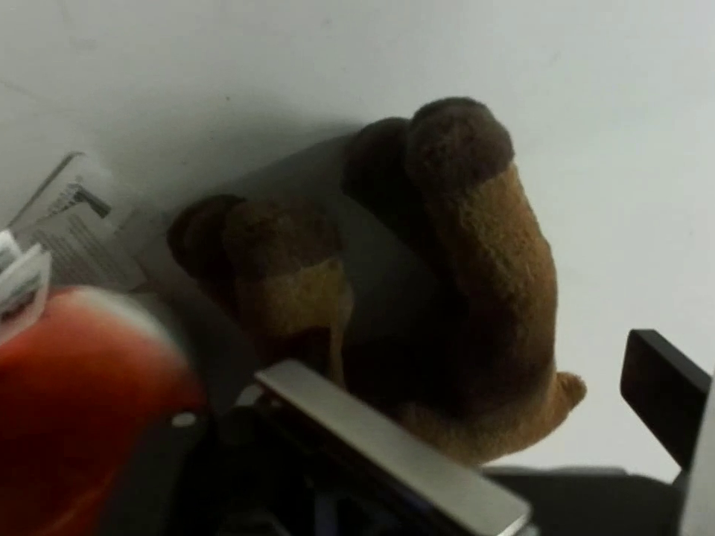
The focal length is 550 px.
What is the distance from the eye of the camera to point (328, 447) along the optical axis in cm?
9.3

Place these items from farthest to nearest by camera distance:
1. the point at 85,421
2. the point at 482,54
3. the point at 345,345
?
the point at 345,345 → the point at 482,54 → the point at 85,421

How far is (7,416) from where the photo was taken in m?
0.14

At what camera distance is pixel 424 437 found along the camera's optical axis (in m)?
0.17

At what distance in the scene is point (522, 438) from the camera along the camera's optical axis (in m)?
0.17

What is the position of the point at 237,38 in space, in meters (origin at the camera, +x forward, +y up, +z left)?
(0.157, 0.065, 0.034)

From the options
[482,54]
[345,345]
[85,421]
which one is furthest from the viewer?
[345,345]

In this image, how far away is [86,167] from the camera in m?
0.17

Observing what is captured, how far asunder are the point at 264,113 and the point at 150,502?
117 mm

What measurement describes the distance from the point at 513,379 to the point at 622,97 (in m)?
0.10

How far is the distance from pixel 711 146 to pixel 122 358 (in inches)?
7.97

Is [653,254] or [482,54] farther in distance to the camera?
[653,254]

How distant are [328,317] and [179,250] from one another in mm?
50

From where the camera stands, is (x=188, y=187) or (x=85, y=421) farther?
(x=188, y=187)

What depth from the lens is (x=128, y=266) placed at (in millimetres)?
183

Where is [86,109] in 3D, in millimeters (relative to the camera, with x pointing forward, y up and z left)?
(160, 46, 78)

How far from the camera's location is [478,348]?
0.521ft

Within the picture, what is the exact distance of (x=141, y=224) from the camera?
0.18 m

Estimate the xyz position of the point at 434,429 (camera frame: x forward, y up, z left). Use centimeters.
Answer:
(16.9, -5.1, -2.4)

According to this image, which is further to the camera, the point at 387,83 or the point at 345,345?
the point at 345,345

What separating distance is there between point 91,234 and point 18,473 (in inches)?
2.87

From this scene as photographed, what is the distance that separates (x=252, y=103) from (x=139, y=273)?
6.9 centimetres

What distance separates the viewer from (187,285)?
18.9 centimetres
